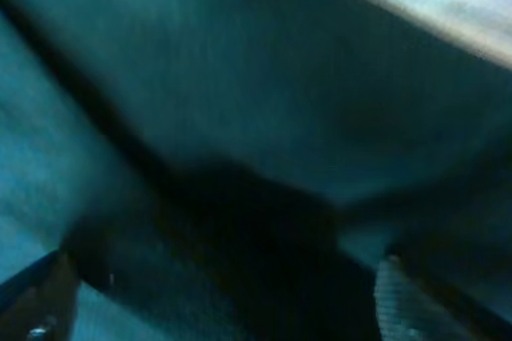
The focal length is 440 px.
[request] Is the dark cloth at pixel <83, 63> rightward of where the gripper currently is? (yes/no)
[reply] no
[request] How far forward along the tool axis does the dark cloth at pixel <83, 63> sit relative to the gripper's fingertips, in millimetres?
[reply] 38 millimetres
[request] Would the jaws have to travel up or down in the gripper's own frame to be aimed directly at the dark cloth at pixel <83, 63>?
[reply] up
